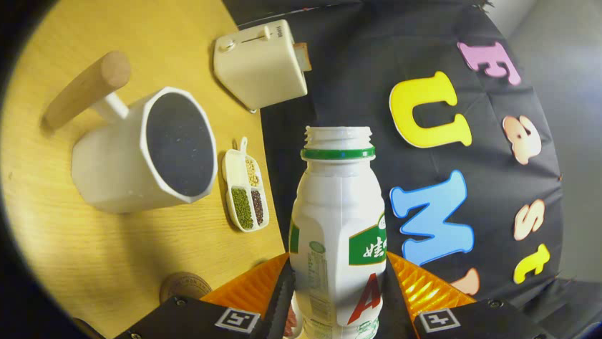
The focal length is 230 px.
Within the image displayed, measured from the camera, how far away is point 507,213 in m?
0.58

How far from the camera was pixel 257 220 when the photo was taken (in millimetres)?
410

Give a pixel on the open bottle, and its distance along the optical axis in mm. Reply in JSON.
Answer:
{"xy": [336, 234], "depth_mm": 99}

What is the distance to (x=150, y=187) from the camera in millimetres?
104

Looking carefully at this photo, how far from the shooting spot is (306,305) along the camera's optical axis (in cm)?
11.9

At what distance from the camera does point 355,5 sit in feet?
2.34

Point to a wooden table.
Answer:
[114, 254]

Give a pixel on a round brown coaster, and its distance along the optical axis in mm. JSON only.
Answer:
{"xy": [185, 287], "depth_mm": 194}

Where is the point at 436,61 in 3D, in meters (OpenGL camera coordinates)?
(0.484, 0.463, -0.678)

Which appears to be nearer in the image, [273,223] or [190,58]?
[190,58]

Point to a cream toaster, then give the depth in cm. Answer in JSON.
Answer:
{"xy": [262, 64], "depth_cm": 39.9}

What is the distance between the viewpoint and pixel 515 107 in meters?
0.60

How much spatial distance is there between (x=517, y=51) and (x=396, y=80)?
743mm

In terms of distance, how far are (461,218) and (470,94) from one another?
51.3 cm

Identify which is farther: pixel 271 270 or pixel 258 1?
pixel 258 1

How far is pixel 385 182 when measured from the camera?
677 millimetres

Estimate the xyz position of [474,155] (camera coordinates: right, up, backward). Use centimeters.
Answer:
(57.3, 5.0, -62.6)

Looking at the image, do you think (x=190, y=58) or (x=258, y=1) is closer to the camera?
(x=190, y=58)

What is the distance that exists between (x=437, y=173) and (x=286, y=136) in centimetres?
50.2

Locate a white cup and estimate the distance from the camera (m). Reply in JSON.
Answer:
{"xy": [147, 151], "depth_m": 0.093}

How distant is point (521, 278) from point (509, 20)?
1.49 m

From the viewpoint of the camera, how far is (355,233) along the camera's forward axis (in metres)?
0.10
